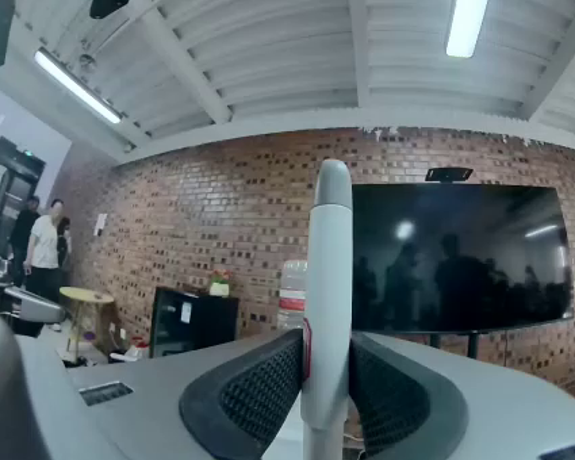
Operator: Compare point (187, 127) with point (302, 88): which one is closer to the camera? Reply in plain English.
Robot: Between point (187, 127) and point (302, 88), the one more in the foreground is point (302, 88).
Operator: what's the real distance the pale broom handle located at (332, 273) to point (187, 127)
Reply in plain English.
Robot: The Euclidean distance from the pale broom handle located at (332, 273) to point (187, 127) measures 9.8 ft.
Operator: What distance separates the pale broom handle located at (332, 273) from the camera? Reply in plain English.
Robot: The picture puts the pale broom handle located at (332, 273) at a depth of 0.3 ft.
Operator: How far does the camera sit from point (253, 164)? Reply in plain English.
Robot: In camera coordinates, point (253, 164) has a depth of 5.9 ft.
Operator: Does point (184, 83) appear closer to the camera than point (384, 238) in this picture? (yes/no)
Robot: no
